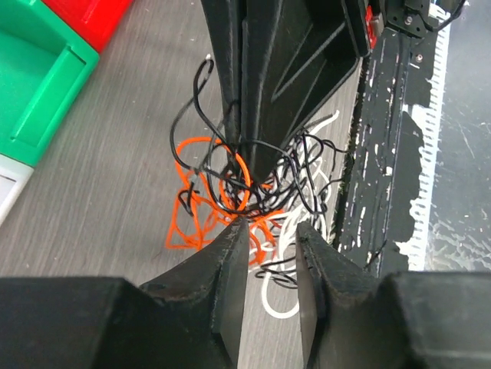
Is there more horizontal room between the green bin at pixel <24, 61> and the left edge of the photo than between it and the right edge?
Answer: No.
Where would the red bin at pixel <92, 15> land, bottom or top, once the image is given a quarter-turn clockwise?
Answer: Top.
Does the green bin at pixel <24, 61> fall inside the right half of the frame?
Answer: No.
